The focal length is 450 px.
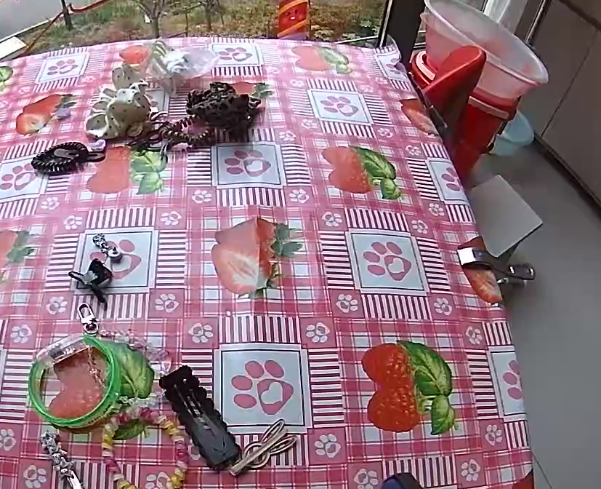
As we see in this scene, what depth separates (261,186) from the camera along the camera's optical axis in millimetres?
460

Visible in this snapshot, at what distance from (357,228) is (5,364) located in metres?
0.354

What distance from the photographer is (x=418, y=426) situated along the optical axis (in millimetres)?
340

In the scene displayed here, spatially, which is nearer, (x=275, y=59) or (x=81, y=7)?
(x=275, y=59)

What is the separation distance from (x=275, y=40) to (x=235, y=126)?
26.5 cm

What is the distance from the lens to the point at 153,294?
0.369 meters

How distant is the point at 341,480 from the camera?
11.90 inches

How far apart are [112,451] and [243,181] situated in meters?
0.293

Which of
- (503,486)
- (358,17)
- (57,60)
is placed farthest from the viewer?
(358,17)

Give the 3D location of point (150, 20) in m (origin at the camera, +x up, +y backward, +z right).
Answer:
(0.507, -0.859, -0.286)

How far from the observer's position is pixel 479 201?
1.136 metres

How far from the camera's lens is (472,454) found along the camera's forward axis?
1.094 ft

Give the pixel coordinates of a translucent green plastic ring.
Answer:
(74, 390)

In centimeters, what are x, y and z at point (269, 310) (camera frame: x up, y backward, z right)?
(-5.6, -37.6, -2.6)

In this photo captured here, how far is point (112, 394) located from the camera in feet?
0.978

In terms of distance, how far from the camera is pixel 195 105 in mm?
459

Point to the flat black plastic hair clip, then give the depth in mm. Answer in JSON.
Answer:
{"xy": [199, 417], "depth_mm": 308}

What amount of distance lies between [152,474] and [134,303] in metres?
0.147

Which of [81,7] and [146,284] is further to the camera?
[81,7]
